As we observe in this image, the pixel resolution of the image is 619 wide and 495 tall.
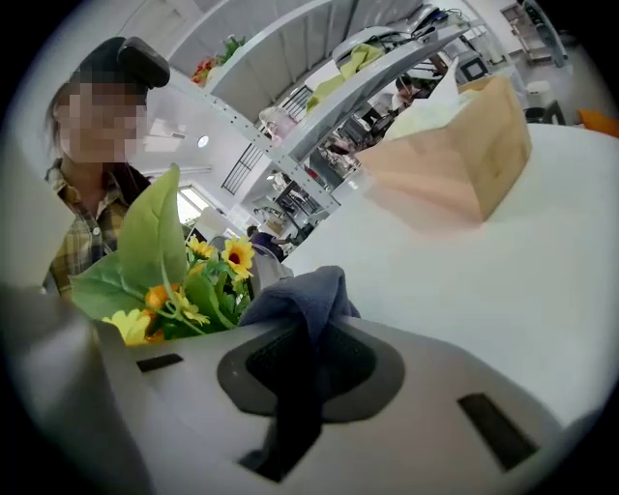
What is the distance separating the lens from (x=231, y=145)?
513.1cm

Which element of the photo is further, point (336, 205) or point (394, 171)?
point (336, 205)

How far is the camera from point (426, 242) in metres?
0.120

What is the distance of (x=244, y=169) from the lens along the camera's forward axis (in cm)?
600.8

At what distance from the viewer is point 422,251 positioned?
118mm

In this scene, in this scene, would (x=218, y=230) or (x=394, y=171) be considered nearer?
(x=394, y=171)

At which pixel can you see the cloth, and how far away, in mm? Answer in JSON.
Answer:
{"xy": [306, 309], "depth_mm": 84}

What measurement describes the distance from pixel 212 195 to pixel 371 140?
6.670 m

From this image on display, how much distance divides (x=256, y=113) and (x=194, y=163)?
7.032 meters

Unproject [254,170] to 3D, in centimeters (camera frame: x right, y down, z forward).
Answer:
(-281.4, -334.6, 612.5)

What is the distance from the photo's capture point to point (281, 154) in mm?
458

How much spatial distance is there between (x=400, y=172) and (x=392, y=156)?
25mm

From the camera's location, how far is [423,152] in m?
0.091

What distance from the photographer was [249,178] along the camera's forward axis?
246.07 inches

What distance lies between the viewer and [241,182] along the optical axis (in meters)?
6.273

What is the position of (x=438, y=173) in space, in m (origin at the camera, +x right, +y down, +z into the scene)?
(0.102, -0.057, 0.093)

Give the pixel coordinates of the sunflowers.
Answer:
(188, 279)

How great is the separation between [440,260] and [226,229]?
3.312 meters

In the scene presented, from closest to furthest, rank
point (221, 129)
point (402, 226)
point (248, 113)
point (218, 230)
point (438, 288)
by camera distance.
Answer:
point (438, 288) → point (402, 226) → point (248, 113) → point (218, 230) → point (221, 129)
